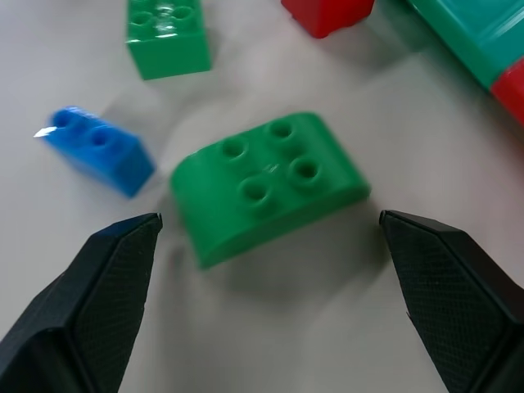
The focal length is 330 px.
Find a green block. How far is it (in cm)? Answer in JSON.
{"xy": [273, 178], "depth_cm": 9.0}
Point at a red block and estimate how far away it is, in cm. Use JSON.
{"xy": [321, 16], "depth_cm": 13.0}
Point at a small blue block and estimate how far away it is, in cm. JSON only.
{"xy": [99, 149], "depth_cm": 9.7}
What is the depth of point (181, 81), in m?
0.134
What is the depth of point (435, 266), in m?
0.072
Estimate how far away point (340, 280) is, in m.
0.098
